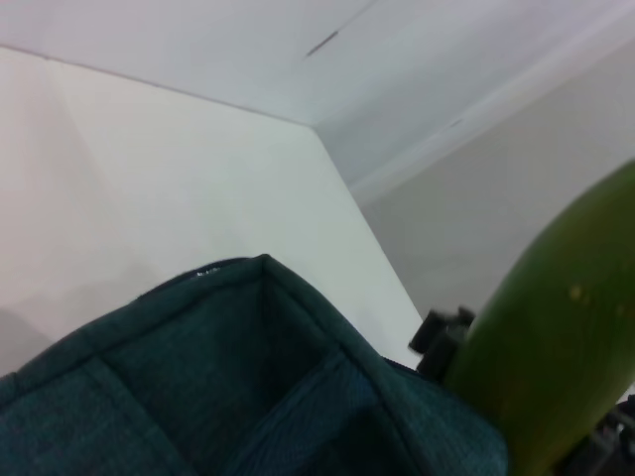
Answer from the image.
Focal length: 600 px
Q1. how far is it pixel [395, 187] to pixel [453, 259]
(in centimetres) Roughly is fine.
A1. 24

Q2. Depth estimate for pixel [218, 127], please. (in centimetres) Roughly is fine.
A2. 65

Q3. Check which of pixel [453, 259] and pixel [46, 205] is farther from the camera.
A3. pixel [453, 259]

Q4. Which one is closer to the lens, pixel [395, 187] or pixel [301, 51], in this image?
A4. pixel [301, 51]

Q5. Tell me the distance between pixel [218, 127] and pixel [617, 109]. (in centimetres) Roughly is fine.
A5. 105

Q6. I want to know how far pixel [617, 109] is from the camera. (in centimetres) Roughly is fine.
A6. 135

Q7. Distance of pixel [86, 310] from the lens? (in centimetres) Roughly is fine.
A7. 38

